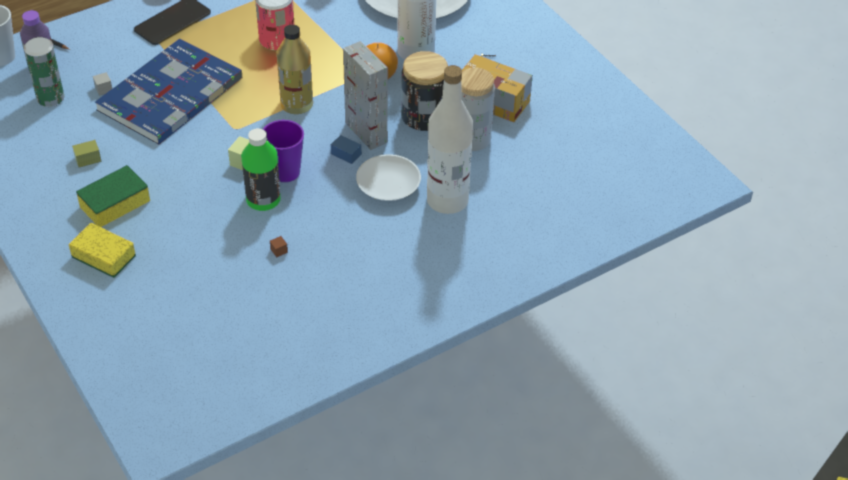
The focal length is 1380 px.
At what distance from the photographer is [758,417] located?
9.953 ft

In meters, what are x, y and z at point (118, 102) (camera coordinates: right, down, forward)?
(-0.582, -0.262, 2.634)

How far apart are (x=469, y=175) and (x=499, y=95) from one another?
0.793 ft

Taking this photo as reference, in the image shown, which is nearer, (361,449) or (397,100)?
(397,100)

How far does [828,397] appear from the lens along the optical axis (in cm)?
307.4

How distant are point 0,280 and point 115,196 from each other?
3.157ft

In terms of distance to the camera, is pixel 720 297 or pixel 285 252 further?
pixel 720 297

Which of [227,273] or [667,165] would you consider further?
[667,165]

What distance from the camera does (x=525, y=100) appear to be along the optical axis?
2.655 meters

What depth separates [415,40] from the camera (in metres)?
2.720

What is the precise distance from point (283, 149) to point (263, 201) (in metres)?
0.099

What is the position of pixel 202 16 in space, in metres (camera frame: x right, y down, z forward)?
(-0.455, -0.459, 2.838)

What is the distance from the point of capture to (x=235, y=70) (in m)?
2.703

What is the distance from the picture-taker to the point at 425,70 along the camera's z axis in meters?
2.545

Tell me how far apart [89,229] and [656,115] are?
3.563ft

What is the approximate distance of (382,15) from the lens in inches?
112.66

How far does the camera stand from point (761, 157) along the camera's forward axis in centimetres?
359.6
